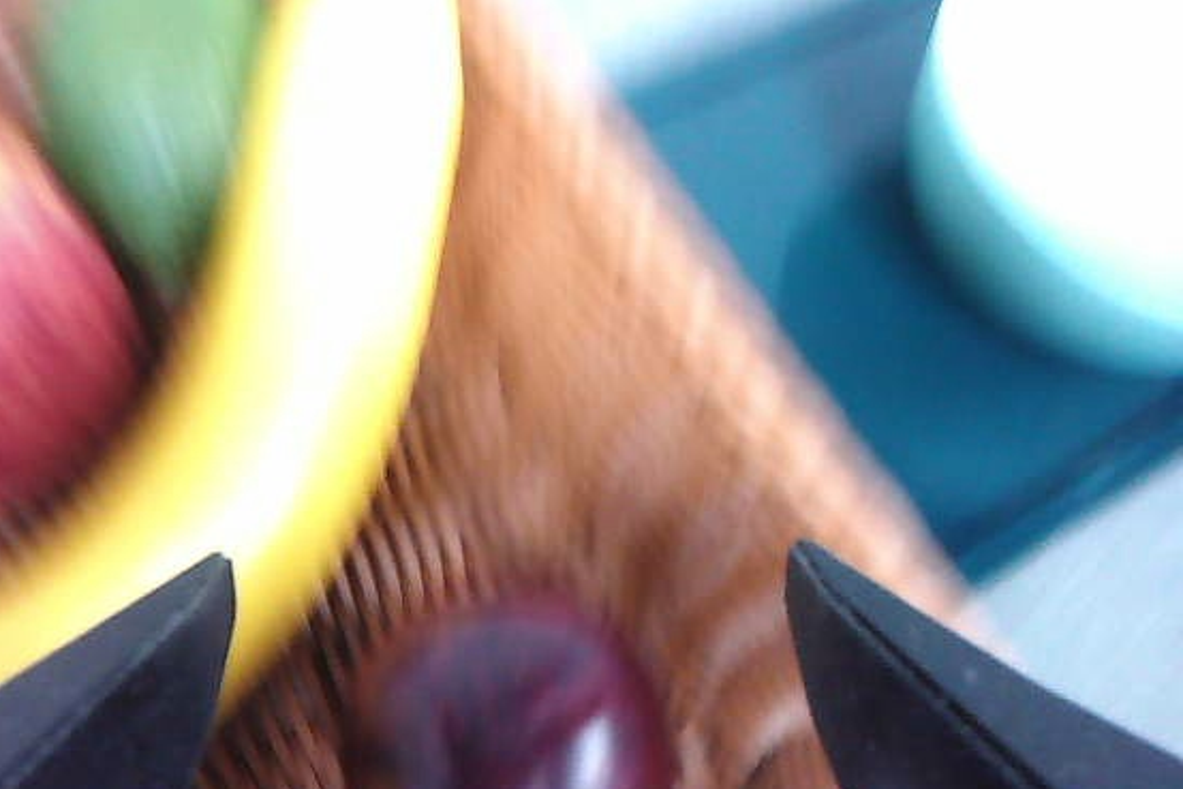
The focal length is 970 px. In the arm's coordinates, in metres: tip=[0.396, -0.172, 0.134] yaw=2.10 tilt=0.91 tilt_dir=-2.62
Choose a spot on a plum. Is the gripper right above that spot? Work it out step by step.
Plum: at (505, 730)
Going straight down, the gripper lands at: (520, 644)
Error right in the picture: about -0.002 m
Error up in the picture: about -0.012 m
Picture right, in the arm's axes = (cos(yaw), sin(yaw)) = (cos(2.10), sin(2.10)) = (-0.505, 0.863)
Picture up, in the arm's axes = (-sin(yaw), cos(yaw)) = (-0.863, -0.505)
Move = error right * picture right + error up * picture up = -0.002 * (-0.505, 0.863) + (-0.012) * (-0.863, -0.505) = (0.011, 0.004) m
New position = tip + move = (0.396, -0.172) + (0.011, 0.004) = (0.407, -0.168) m
Distance to move = sqrt(0.011^2 + 0.004^2) = 0.012 m
Lined up (within 0.02 m)? 0.012 < 0.02, so yes
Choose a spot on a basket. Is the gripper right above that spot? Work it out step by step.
Basket: at (619, 437)
Going straight down, the gripper lands at: (520, 644)
Error right in the picture: about 0.022 m
Error up in the picture: about 0.051 m
Picture right, in the arm's axes = (cos(yaw), sin(yaw)) = (cos(2.10), sin(2.10)) = (-0.505, 0.863)
Picture up, in the arm's axes = (-sin(yaw), cos(yaw)) = (-0.863, -0.505)
Move = error right * picture right + error up * picture up = 0.022 * (-0.505, 0.863) + 0.051 * (-0.863, -0.505) = (-0.055, -0.007) m
New position = tip + move = (0.396, -0.172) + (-0.055, -0.007) = (0.341, -0.179) m
Distance to move = sqrt((-0.055)^2 + (-0.007)^2) = 0.055 m
Lined up (within 0.02 m)? 0.055 >= 0.02, so no
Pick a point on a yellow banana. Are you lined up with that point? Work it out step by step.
Yellow banana: at (253, 452)
Going straight down, the gripper lands at: (520, 644)
Error right in the picture: about -0.048 m
Error up in the picture: about 0.036 m
Picture right, in the arm's axes = (cos(yaw), sin(yaw)) = (cos(2.10), sin(2.10)) = (-0.505, 0.863)
Picture up, in the arm's axes = (-sin(yaw), cos(yaw)) = (-0.863, -0.505)
Move = error right * picture right + error up * picture up = -0.048 * (-0.505, 0.863) + 0.036 * (-0.863, -0.505) = (-0.007, -0.060) m
New position = tip + move = (0.396, -0.172) + (-0.007, -0.060) = (0.389, -0.232) m
Distance to move = sqrt((-0.007)^2 + (-0.060)^2) = 0.060 m
Lined up (within 0.02 m)? 0.060 >= 0.02, so no
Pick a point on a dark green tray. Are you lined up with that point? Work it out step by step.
Dark green tray: at (781, 131)
Going straight down, the gripper lands at: (520, 644)
Error right in the picture: about 0.076 m
Error up in the picture: about 0.155 m
Picture right, in the arm's axes = (cos(yaw), sin(yaw)) = (cos(2.10), sin(2.10)) = (-0.505, 0.863)
Picture up, in the arm's axes = (-sin(yaw), cos(yaw)) = (-0.863, -0.505)
Move = error right * picture right + error up * picture up = 0.076 * (-0.505, 0.863) + 0.155 * (-0.863, -0.505) = (-0.172, -0.013) m
New position = tip + move = (0.396, -0.172) + (-0.172, -0.013) = (0.224, -0.185) m
Distance to move = sqrt((-0.172)^2 + (-0.013)^2) = 0.172 m
Lined up (within 0.02 m)? 0.172 >= 0.02, so no
